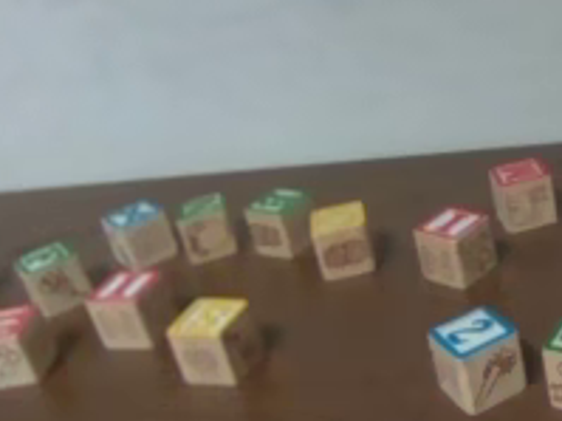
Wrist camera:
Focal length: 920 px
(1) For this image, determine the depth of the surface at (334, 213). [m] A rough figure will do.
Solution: 0.52 m
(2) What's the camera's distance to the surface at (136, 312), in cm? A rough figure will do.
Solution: 50 cm
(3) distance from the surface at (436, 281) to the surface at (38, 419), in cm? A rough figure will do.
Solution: 21 cm
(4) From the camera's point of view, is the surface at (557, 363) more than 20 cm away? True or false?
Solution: True
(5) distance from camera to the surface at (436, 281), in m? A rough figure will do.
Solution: 0.49 m
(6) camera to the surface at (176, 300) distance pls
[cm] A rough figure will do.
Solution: 55 cm
